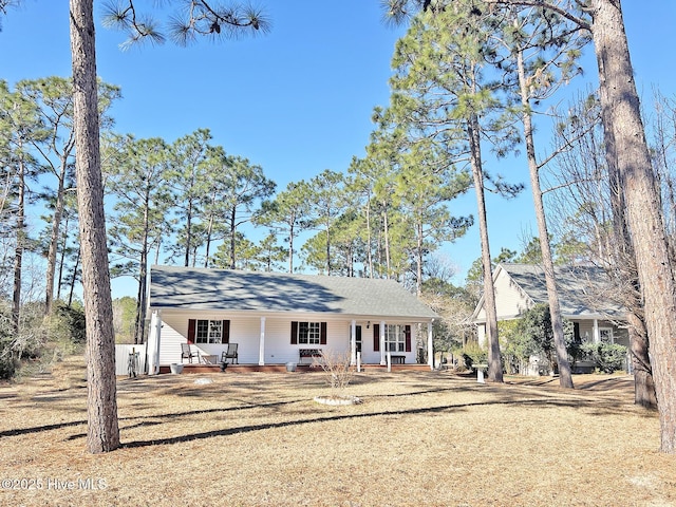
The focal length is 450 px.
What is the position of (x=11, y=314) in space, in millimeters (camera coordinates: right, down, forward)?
(-8171, 1518, 11156)

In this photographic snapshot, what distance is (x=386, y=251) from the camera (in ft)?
111

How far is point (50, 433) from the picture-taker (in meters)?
6.62

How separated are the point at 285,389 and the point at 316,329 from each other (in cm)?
821

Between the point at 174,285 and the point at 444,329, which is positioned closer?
the point at 174,285

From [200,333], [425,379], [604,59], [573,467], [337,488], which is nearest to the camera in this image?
[337,488]

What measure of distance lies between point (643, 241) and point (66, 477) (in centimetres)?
718

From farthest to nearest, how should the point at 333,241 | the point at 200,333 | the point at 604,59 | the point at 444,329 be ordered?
the point at 333,241 > the point at 444,329 > the point at 200,333 > the point at 604,59

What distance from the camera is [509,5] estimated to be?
8023 mm

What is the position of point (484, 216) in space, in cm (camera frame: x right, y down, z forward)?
(490, -125, 1494)

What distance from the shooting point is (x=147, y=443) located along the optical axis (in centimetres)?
597

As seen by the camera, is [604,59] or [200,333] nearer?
[604,59]

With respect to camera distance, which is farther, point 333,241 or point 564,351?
point 333,241

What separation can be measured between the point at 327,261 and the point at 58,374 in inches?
835

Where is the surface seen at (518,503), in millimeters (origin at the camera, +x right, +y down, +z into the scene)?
(1598, 2217, 3961)

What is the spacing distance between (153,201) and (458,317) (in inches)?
801

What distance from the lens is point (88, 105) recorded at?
605 centimetres

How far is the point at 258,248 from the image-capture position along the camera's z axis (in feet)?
113

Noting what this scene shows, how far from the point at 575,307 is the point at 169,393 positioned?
17893 mm

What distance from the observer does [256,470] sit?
479 centimetres

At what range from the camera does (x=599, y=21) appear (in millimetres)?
6355

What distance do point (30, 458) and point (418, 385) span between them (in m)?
9.20

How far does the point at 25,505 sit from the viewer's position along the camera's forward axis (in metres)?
3.85
